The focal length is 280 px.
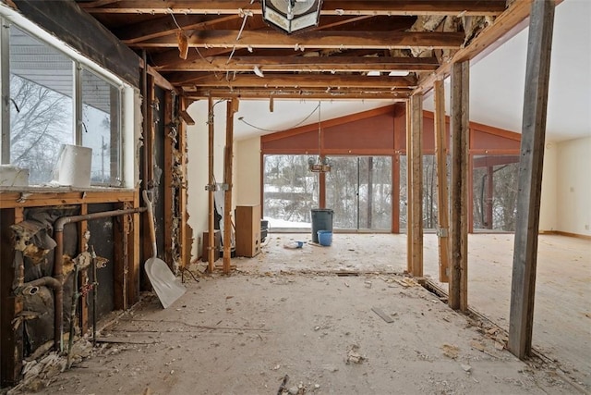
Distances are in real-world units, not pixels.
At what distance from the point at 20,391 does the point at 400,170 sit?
732cm

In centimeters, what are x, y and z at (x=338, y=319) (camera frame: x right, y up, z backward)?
(34, -98, -227)

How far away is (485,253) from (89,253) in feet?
17.9

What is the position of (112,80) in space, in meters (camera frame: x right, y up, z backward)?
(-1.50, 0.96, -2.31)

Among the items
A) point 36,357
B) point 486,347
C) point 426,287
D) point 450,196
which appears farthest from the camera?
point 426,287

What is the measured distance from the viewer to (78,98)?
6.35ft

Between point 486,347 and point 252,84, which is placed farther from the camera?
point 252,84

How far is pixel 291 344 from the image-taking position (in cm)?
189

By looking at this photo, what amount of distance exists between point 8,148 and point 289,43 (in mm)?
2027

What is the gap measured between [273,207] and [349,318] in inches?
206

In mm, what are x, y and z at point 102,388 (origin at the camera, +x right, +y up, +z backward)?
(-994, -982, -1452)

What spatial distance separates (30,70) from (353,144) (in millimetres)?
6482

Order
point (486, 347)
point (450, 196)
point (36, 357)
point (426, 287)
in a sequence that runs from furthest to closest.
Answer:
point (426, 287) > point (450, 196) > point (486, 347) > point (36, 357)

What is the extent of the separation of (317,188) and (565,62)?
495 cm

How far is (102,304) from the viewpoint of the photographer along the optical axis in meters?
2.21

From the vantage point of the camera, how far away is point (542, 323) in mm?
2203

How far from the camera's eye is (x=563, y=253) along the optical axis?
15.5 feet

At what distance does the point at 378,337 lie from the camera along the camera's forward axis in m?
1.99

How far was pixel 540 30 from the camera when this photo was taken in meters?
1.61

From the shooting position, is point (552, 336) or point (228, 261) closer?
point (552, 336)

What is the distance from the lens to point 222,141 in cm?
565

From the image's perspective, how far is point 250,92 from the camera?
3.60m
